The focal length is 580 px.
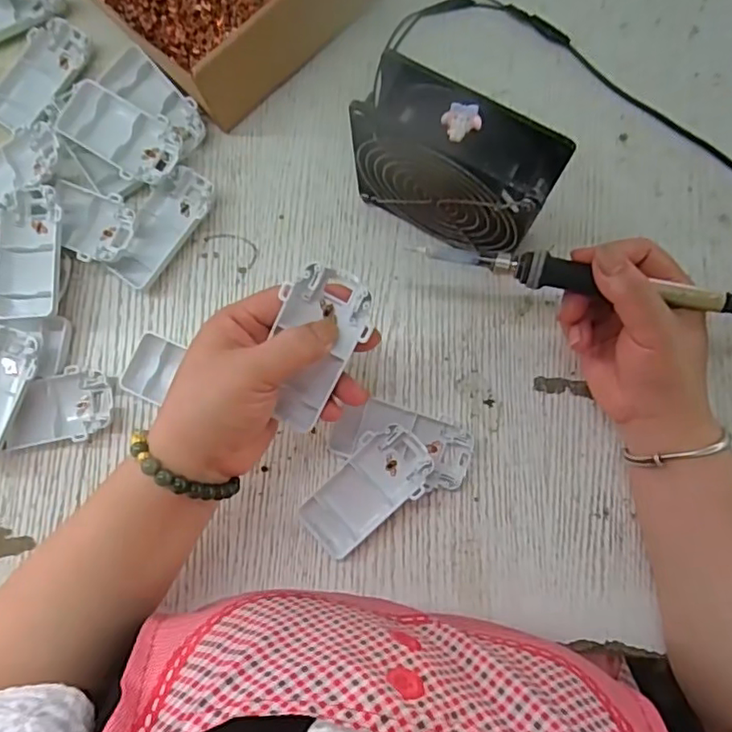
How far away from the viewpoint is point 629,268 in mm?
323

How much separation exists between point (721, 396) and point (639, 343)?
0.378 feet

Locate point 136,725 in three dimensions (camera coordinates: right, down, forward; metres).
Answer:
(-0.089, 0.140, 0.226)

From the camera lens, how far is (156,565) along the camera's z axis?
1.055 feet

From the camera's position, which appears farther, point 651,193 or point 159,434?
point 651,193

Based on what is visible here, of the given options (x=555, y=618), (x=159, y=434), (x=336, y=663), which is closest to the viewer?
(x=336, y=663)

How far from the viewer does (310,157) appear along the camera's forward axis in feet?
1.422

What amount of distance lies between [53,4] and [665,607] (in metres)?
0.617

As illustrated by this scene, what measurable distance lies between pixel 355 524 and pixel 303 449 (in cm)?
6.3

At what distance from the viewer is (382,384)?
410mm

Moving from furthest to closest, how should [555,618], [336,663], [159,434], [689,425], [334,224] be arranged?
[334,224]
[555,618]
[689,425]
[159,434]
[336,663]

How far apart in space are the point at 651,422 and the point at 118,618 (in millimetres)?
323

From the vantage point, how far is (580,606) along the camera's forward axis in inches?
15.07

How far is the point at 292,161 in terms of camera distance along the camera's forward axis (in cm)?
43.4

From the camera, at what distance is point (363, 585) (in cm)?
39.2

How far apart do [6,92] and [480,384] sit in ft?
1.387

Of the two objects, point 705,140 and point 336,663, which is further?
point 705,140

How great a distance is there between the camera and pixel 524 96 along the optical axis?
42.6 centimetres

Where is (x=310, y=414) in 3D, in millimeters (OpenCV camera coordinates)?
(-32, 28, 335)

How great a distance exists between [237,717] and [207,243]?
31.4cm

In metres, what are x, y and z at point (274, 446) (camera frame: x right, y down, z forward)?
(-0.064, 0.056, 0.407)

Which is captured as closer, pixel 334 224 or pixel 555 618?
pixel 555 618

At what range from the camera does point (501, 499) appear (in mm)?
396
